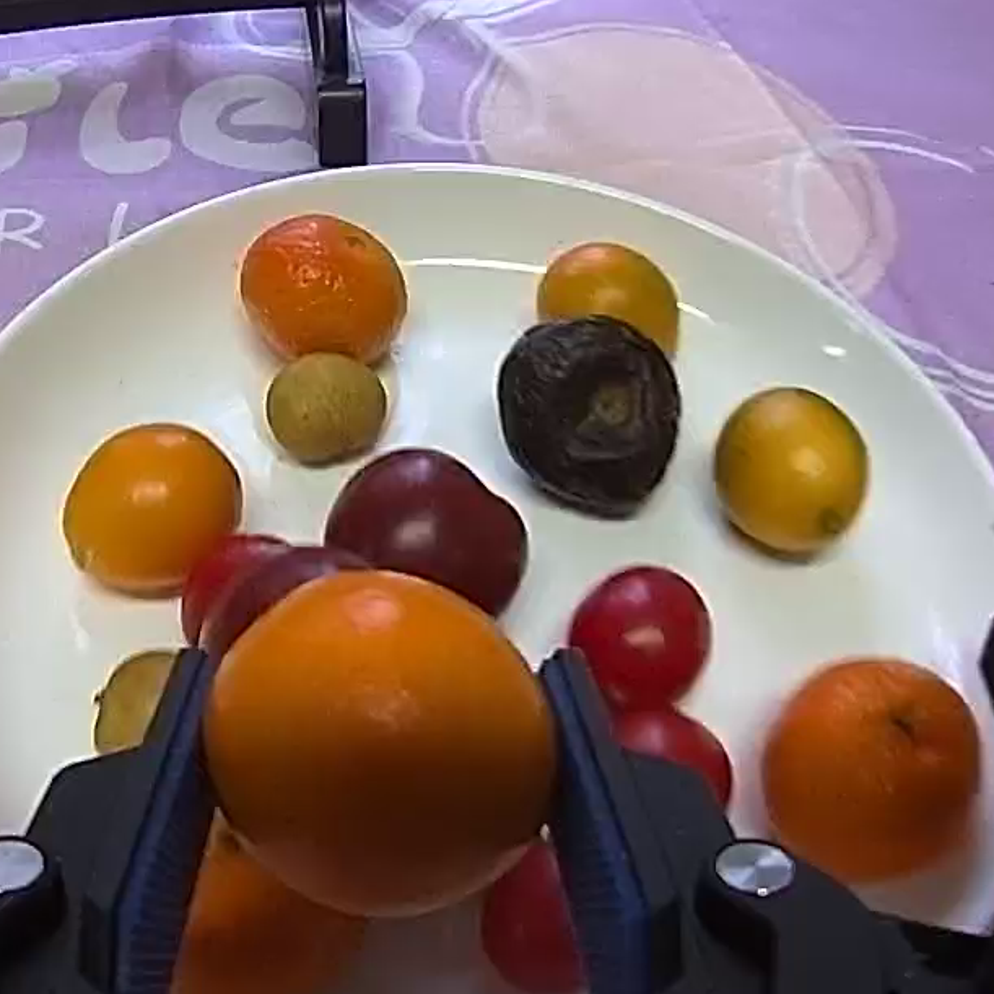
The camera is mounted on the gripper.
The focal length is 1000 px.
**Question:** A caption banner slides in from one edge of the photo. From which edge, bottom or top, must it come to cover the small orange-yellow fruit at pixel (150,503) before the mandarin at pixel (324,285)?
**Answer:** bottom

**Question:** Two claims: the wrinkled dark purple fruit at pixel (586,417) is to the left of the mandarin at pixel (324,285), or the wrinkled dark purple fruit at pixel (586,417) is to the right of the mandarin at pixel (324,285), from the camera's view. Which direction appears in the true claim: left or right?
**Answer:** right

**Question:** Suppose each object is pasted where the other one was. Is the wrinkled dark purple fruit at pixel (586,417) now to the right or left of the mandarin at pixel (324,285)?
**Answer:** left

**Question:** Printing this photo line by line beginning at the top, would the small orange-yellow fruit at pixel (150,503) start printing later than the mandarin at pixel (324,285)?
**Answer:** yes

